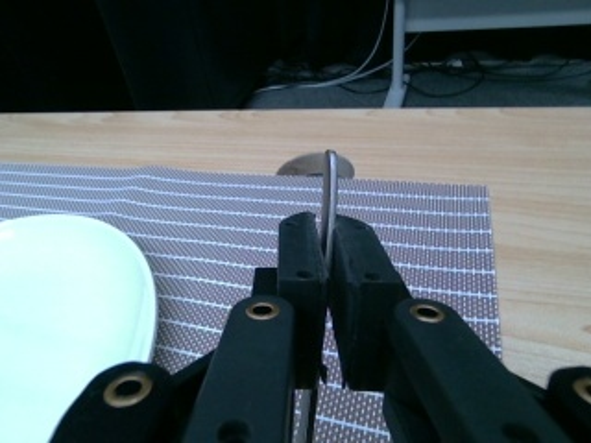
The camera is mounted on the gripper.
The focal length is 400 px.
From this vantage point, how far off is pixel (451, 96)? Looks like 1.53 m.
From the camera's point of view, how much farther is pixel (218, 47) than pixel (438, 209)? About 1.22 m further away.
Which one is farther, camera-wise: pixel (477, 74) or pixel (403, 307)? Pixel (477, 74) is further.
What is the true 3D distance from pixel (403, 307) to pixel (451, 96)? Roughly 1.64 m in a straight line.
